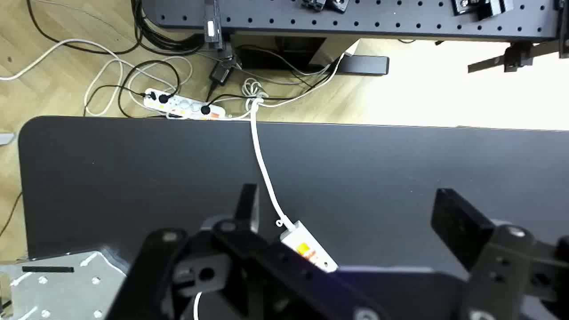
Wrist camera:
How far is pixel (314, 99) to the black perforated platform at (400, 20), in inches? Just about 36.6 in.
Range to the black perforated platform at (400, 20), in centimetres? 58.4 cm.
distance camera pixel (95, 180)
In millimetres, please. It's about 621 mm away.
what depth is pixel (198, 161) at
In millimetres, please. It's 623 mm away.
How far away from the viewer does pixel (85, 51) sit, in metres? Its depth is about 1.412 m.
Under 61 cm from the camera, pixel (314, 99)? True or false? false
